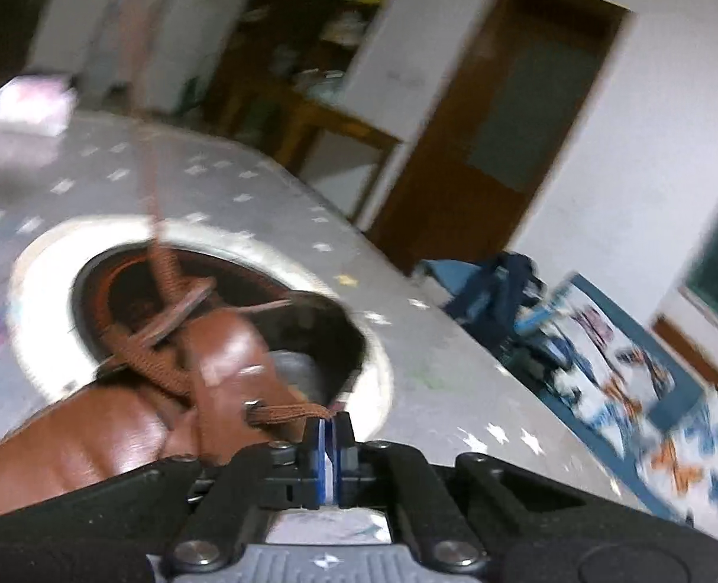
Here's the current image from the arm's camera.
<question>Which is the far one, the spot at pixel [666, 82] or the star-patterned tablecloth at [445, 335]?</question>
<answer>the spot at pixel [666, 82]</answer>
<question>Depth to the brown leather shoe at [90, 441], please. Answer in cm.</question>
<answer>around 12.3 centimetres</answer>
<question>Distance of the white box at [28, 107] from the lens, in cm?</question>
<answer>around 44.6 centimetres</answer>
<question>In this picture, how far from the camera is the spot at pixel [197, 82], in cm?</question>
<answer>around 399.9 centimetres</answer>
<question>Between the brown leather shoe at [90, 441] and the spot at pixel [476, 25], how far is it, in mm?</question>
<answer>around 2723 millimetres</answer>
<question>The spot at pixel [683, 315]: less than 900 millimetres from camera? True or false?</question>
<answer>false</answer>
